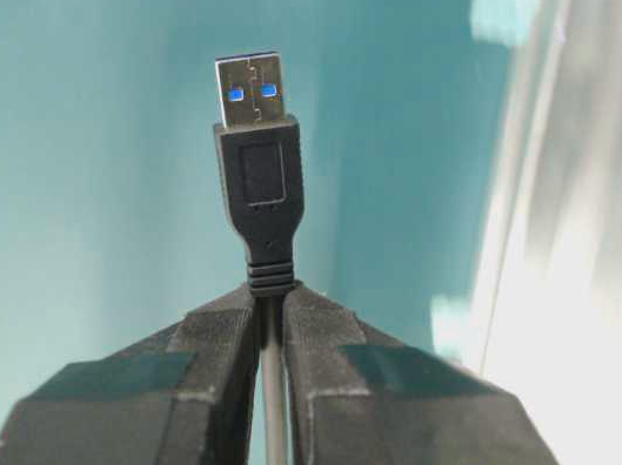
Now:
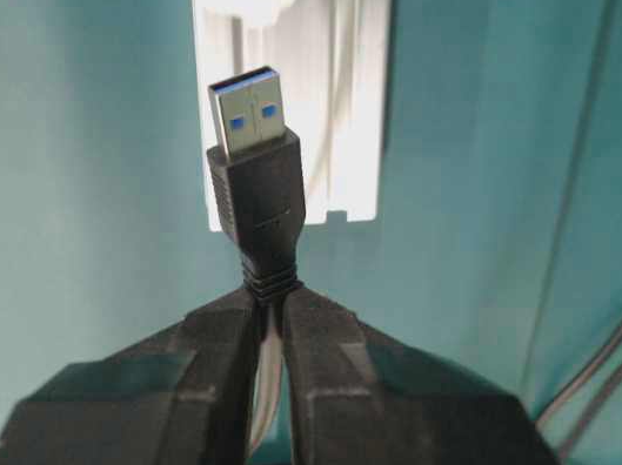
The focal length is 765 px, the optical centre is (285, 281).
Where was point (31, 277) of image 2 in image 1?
out of view
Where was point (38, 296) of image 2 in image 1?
out of view
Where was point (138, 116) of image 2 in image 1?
out of view
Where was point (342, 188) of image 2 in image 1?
out of view
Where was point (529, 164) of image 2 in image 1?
out of view
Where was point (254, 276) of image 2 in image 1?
moved
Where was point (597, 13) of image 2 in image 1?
out of view
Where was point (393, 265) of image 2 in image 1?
out of view
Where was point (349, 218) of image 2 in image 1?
out of view
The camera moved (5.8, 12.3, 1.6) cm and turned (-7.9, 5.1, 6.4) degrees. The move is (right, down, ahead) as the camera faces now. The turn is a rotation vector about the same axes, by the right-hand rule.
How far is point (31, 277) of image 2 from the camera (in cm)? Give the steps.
Match in image 1: out of view, so can't triangulate
Estimated depth ≈ 29.9 cm
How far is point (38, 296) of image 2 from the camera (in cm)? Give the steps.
Match in image 1: out of view, so can't triangulate
Estimated depth ≈ 30.4 cm
